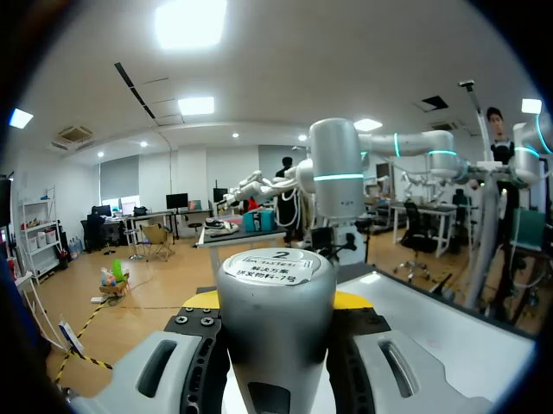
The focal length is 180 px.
- What depth does the camera see the probe @ 275,346 at, in cm? Format: JSON
- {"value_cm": 6.0}
- The spot at 406,91 further away than the spot at 348,173? Format: JSON
- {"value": true}
- distance the probe @ 275,346 and the spot at 263,369
In cm, please. Format: JSON
- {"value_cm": 1.8}
- What depth would a depth sensor at the camera report for the spot at 387,178, in cm? Format: JSON
- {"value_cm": 462.7}
- Of the spot at 191,128 and the spot at 206,152, which is a longer way from the camera? Format: JSON
- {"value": "spot at 206,152"}
